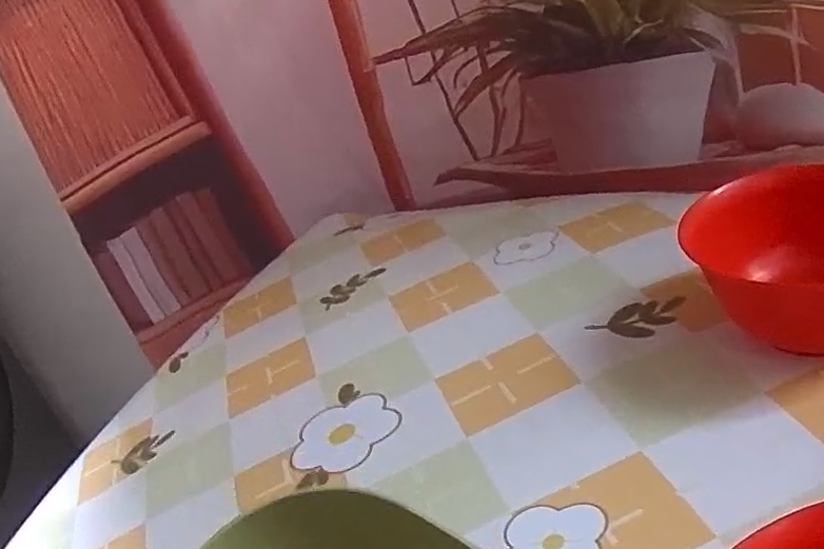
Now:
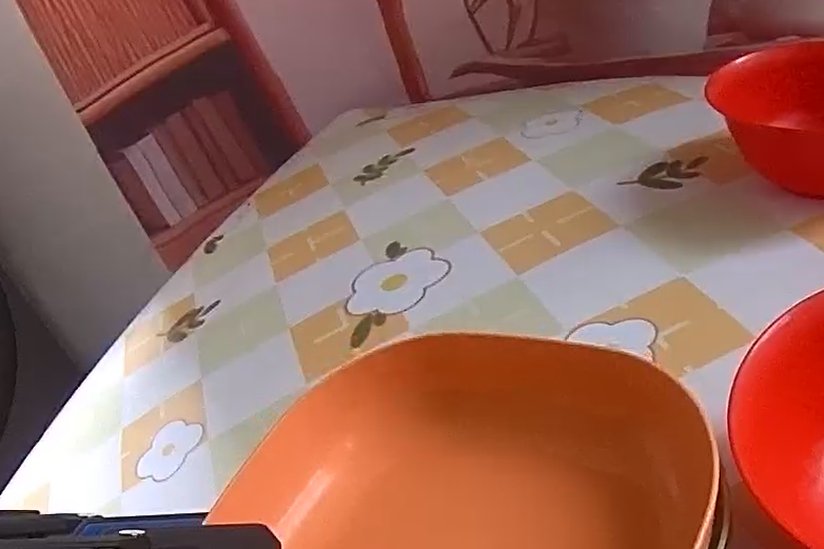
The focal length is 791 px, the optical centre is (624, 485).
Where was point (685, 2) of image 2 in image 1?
[678, 108]
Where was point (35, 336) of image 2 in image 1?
[33, 410]
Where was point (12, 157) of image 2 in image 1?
[13, 227]
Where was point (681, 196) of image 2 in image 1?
[651, 347]
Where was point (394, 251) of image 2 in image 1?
[347, 394]
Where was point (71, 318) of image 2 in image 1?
[68, 397]
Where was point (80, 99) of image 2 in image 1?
[64, 187]
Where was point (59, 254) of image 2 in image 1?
[58, 329]
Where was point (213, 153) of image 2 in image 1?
[195, 250]
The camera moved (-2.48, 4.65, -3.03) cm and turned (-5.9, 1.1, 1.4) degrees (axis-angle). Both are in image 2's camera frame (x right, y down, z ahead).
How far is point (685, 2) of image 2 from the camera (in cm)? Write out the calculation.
In image 1: (678, 108)
Lens distortion: too large to triangulate
Estimated depth ≈ 52.9 cm
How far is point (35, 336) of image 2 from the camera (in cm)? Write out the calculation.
In image 1: (33, 410)
Lens distortion: too large to triangulate
Estimated depth ≈ 115.2 cm
